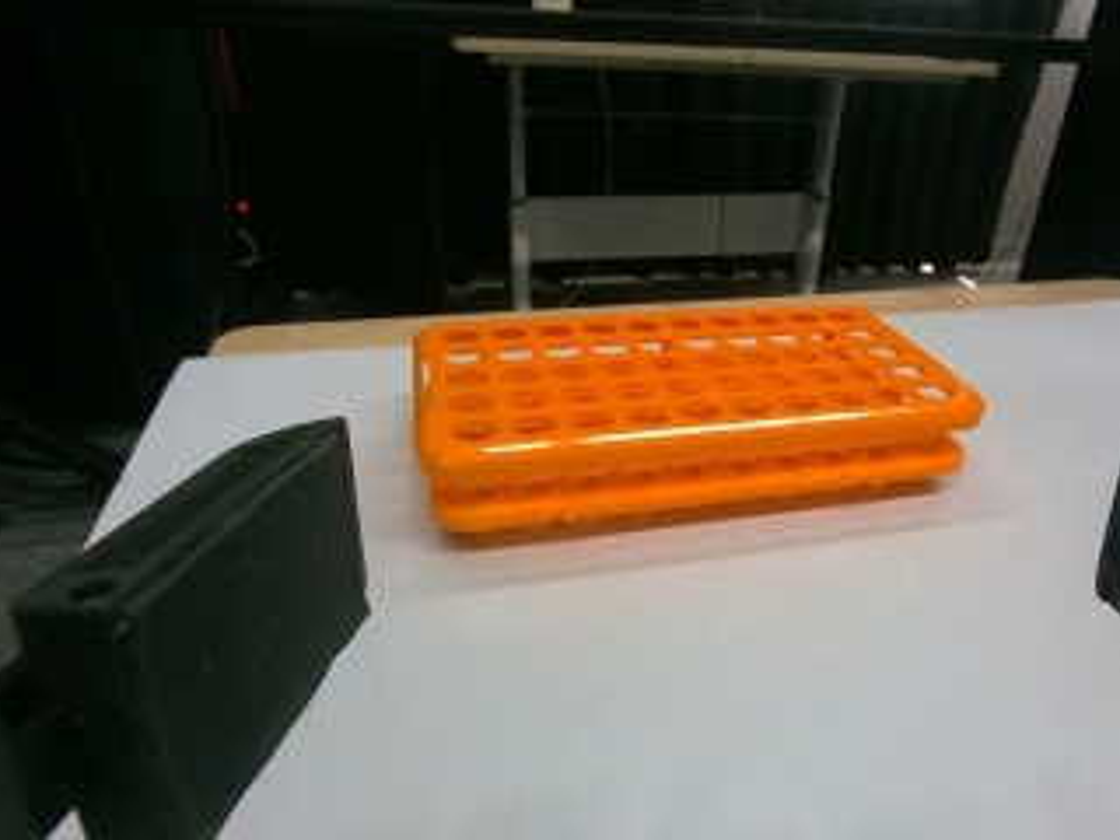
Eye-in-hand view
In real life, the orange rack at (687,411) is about 24cm long.
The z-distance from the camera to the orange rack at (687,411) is 32cm.
